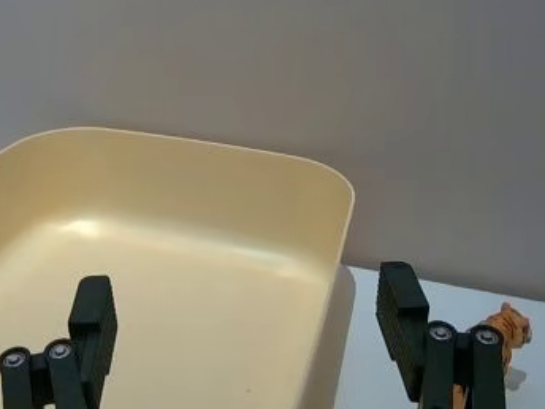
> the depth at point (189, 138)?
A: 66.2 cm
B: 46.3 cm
B
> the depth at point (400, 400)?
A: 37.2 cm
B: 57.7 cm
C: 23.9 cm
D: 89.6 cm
A
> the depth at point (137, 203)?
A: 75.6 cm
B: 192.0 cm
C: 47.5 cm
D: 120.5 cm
C
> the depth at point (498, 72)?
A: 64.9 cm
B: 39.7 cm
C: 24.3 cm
B
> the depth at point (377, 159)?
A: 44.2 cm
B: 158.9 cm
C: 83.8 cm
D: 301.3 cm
A
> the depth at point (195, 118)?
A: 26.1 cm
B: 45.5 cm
B
